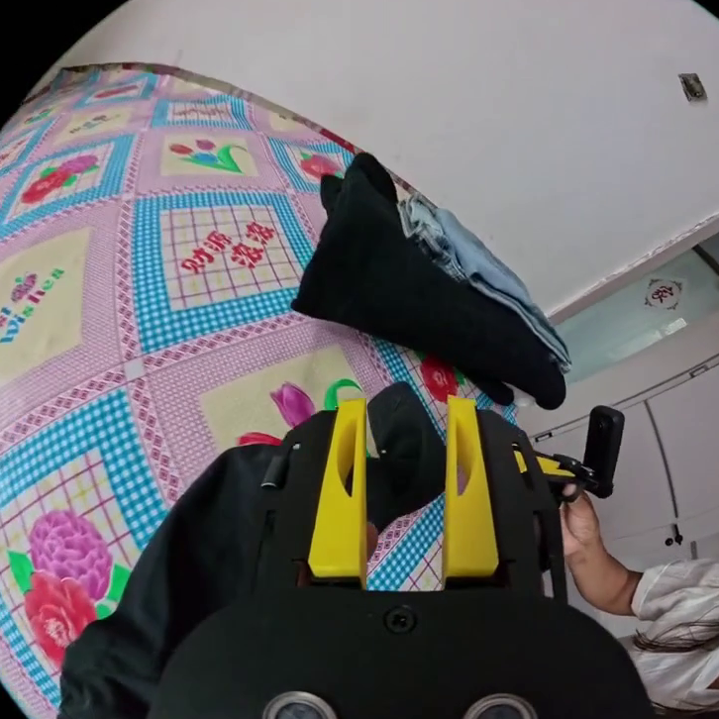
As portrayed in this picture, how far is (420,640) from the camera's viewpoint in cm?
3.4

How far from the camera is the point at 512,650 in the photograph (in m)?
0.03

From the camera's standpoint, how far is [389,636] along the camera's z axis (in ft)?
0.12

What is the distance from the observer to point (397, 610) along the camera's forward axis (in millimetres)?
41

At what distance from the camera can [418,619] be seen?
1.49 inches

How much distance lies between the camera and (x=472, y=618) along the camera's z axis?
36 mm
